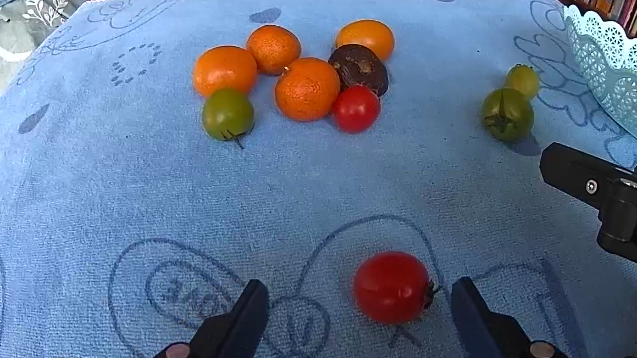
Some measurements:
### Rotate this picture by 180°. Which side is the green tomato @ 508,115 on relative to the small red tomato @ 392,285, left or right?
left

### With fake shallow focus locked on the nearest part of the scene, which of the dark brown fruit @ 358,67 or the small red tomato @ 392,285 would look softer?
the dark brown fruit

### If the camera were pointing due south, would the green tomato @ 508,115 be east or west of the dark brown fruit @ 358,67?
west

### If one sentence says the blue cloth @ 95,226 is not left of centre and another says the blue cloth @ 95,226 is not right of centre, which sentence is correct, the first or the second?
the second

